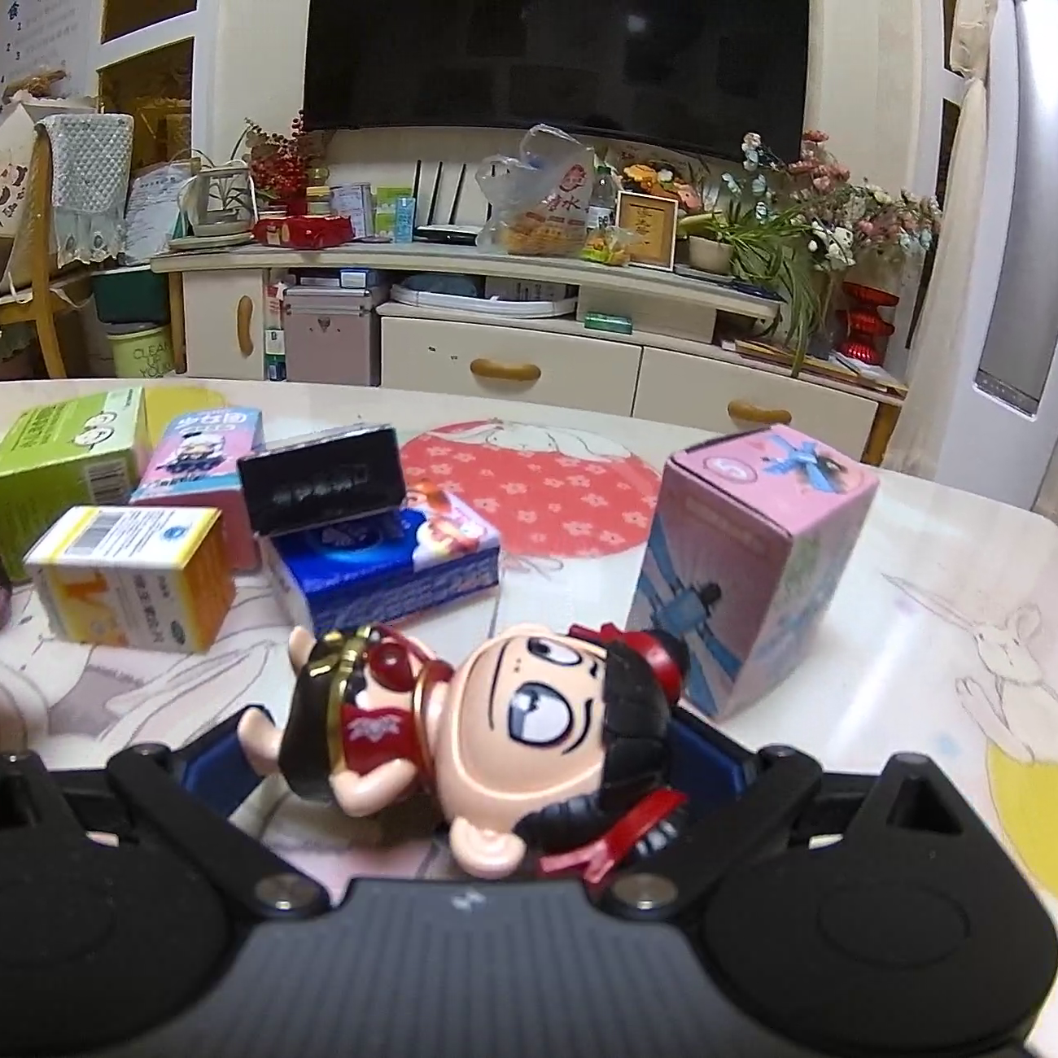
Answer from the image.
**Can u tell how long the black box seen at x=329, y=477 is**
45 millimeters

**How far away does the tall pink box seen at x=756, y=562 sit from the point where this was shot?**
132 millimeters

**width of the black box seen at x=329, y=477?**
26 millimeters

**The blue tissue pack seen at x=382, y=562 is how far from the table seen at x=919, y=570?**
245 millimeters

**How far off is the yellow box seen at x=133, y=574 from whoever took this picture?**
153 millimeters

